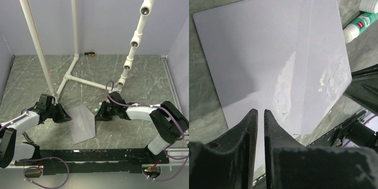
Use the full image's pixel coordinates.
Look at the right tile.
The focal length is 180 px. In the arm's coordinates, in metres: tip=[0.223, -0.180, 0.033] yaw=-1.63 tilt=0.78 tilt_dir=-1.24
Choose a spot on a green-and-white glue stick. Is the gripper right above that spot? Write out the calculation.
Green-and-white glue stick: at (361, 20)
Spot straight below the gripper: (242, 98)
Gap right in the image ~ 0.180 m
Gap up in the image ~ 0.046 m
Image right, in the arm's axes = (cos(yaw), sin(yaw)) = (cos(-1.63), sin(-1.63)) = (-0.059, -0.998)
Image up, in the arm's axes = (-sin(yaw), cos(yaw)) = (0.998, -0.059)
Move = gap right * image right + gap up * image up = 0.180 * (-0.059, -0.998) + 0.046 * (0.998, -0.059) = (0.035, -0.182) m
Target = tip + move = (0.223, -0.180) + (0.035, -0.182) = (0.258, -0.362) m
Distance to move = sqrt(0.035**2 + (-0.182)**2) = 0.185 m
Lined up (within 0.02 m)? 0.185 >= 0.02, so no
